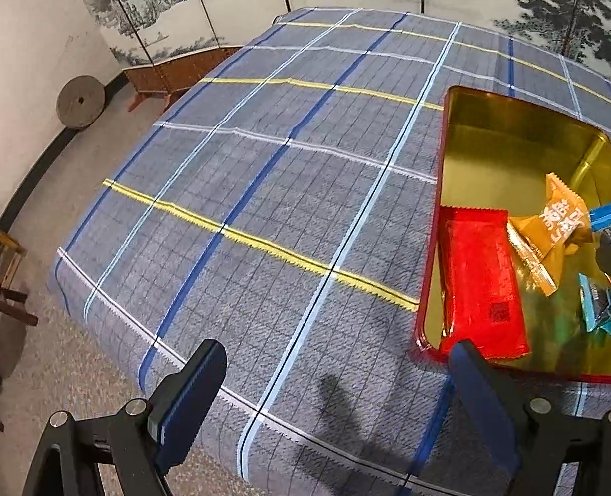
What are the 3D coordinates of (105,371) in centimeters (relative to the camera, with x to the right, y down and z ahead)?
(-76.0, 44.4, 90.1)

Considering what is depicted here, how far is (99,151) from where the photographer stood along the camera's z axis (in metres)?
1.737

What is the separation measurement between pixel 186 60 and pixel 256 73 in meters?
1.424

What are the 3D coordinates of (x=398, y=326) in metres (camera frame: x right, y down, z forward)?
(0.060, 0.051, 0.188)

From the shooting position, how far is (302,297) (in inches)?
8.38

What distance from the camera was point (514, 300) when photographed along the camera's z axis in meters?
0.164

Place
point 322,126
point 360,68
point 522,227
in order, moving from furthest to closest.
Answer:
1. point 360,68
2. point 322,126
3. point 522,227

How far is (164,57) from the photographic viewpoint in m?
1.406

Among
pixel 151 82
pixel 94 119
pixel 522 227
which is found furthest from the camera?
pixel 94 119

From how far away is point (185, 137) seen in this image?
345 mm

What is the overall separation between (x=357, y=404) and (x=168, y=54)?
1.906 meters

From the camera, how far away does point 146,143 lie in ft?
1.191

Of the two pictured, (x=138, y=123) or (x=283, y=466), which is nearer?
(x=283, y=466)

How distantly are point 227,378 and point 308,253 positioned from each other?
0.109 m

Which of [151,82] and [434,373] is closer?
[434,373]

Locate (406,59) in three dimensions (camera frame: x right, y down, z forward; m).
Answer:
(0.132, -0.264, 0.350)

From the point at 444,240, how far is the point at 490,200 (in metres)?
0.072

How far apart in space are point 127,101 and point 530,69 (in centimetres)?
271.2

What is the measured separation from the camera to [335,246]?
227 millimetres

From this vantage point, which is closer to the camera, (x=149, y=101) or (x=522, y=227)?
(x=522, y=227)

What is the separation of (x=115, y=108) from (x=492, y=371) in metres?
2.910

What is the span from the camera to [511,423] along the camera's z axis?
0.182ft

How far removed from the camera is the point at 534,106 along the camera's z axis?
0.202 m
